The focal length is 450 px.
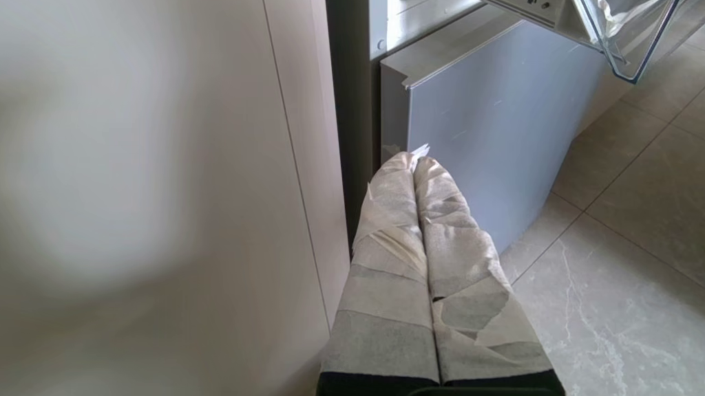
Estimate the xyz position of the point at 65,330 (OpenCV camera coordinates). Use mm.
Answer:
(-277, 128, 450)

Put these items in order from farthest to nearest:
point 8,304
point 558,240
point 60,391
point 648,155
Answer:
point 648,155 > point 558,240 > point 60,391 > point 8,304

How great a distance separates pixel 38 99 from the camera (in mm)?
314

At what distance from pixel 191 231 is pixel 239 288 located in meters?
0.151

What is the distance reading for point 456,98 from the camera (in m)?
0.540

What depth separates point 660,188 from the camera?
1.400m

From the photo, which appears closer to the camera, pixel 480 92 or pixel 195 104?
pixel 195 104

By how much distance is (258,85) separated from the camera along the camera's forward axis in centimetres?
43.5

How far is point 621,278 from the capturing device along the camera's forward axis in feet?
3.948

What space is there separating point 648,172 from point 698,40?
3.095 feet

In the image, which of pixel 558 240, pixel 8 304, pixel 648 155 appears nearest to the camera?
pixel 8 304

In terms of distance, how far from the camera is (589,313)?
3.737 feet

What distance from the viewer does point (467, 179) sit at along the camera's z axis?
28.20 inches

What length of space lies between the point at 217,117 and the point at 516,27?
0.372m

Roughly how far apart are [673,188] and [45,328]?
1642 mm

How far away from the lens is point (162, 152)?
40.6cm

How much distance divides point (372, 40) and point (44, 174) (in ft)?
1.061

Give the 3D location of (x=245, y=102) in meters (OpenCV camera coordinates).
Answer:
(-0.102, -0.091, 0.437)

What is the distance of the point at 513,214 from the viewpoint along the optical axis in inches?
41.61

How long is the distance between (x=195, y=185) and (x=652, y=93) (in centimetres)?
185.3

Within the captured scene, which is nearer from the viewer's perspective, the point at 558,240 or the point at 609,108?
the point at 558,240

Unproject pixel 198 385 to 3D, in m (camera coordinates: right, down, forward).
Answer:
(-0.230, 0.281, 0.688)
